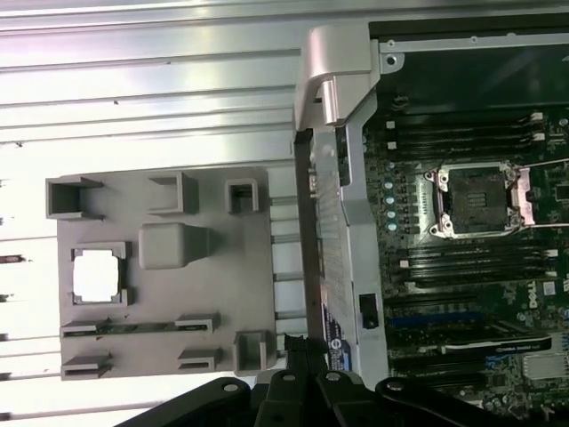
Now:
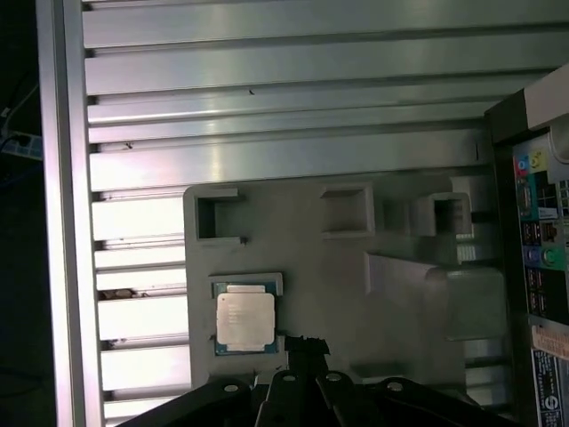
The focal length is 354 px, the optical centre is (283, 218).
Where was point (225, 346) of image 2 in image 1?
[80, 297]
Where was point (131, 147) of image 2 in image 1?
[21, 145]
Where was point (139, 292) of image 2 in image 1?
[26, 258]
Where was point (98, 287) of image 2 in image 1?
out of view
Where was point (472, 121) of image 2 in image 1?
[287, 123]
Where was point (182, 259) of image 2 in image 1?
[55, 232]
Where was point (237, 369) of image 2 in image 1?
[95, 316]
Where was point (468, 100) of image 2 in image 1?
[286, 107]
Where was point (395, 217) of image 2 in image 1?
[220, 200]
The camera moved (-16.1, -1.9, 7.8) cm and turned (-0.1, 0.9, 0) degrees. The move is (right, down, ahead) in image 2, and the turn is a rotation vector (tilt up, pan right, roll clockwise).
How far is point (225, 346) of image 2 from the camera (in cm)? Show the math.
Match in image 1: (80, 297)
Lens distortion: small
Without the rotation = (80, 297) rotated by (0.1, -0.9, 0) degrees = (73, 297)
Shift in x = 73 − 225 = -152 px
Pixels from centre = 73 − 283 = -210 px
Depth = (focal length × move right − pixels from centre × move ahead) ÷ shift = (354 × (-16.1) − (-210) × 7.8) ÷ (-152) = (-5699.4 − (-1638)) ÷ (-152) = -4061.4 ÷ (-152) = 26.7 cm
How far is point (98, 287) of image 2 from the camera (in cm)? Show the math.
Match in image 1: out of view, so can't triangulate
Estimated depth ≈ 28.1 cm
